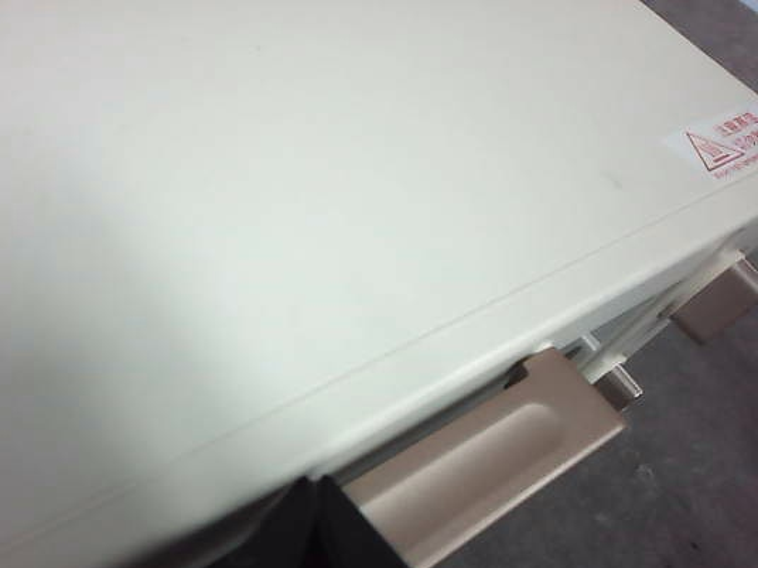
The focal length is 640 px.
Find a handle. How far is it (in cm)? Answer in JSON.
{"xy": [497, 458], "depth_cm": 14.1}
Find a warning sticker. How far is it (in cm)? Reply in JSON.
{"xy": [719, 142], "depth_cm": 19.9}
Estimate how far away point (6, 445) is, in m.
0.113
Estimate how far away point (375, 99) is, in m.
0.179
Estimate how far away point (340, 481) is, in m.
0.136
